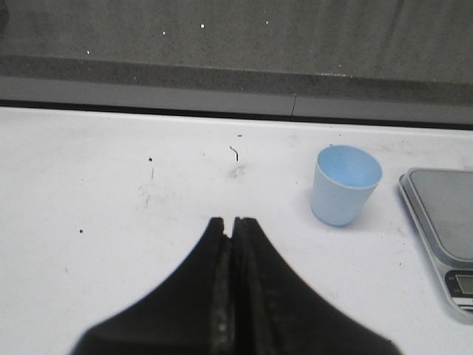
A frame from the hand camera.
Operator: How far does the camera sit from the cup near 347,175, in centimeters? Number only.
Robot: 46.8
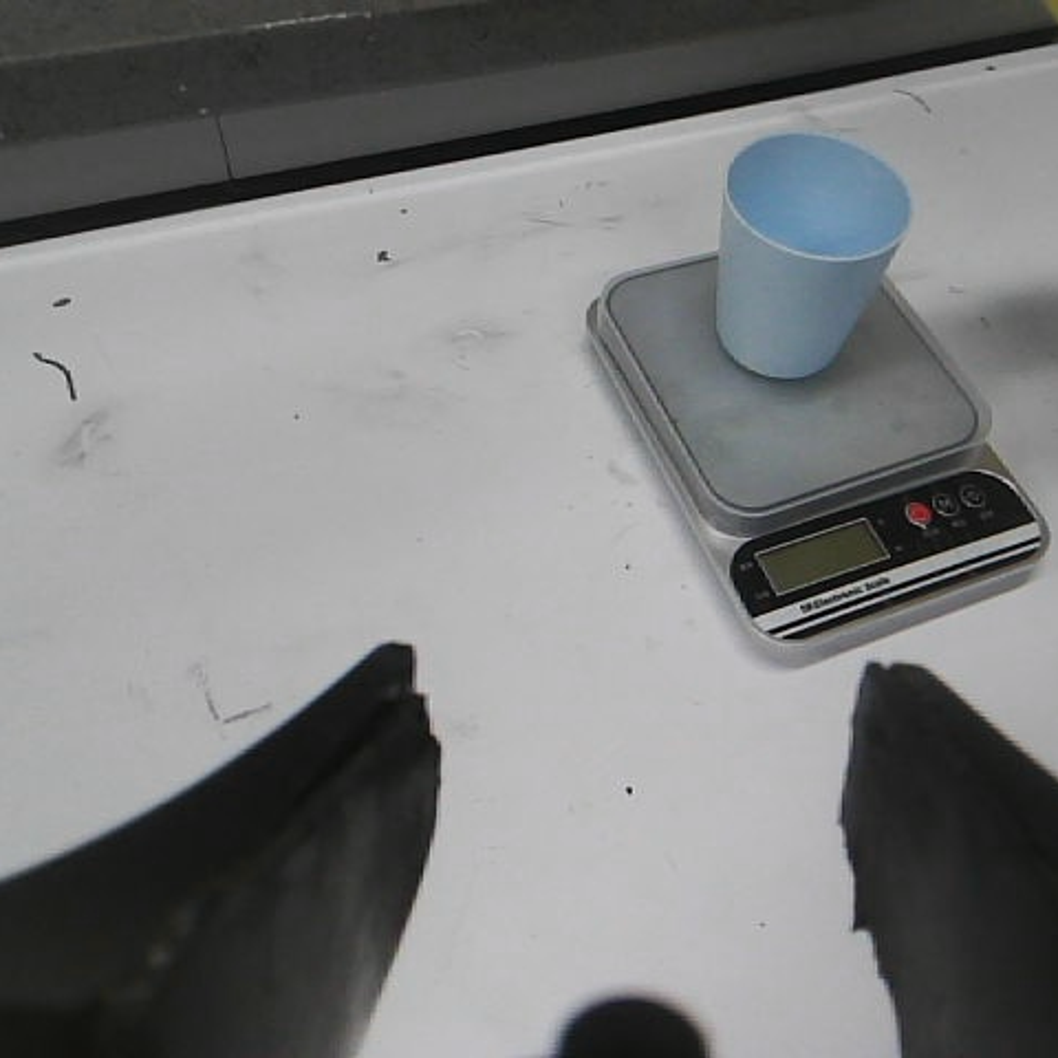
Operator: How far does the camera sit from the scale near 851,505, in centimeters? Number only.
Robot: 46.2
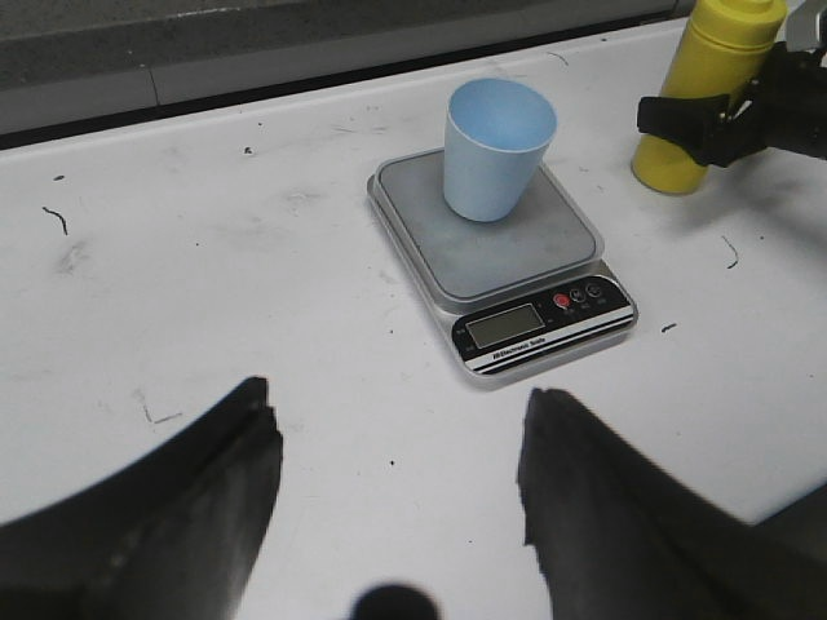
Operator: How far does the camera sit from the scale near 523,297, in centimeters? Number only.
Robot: 46.1
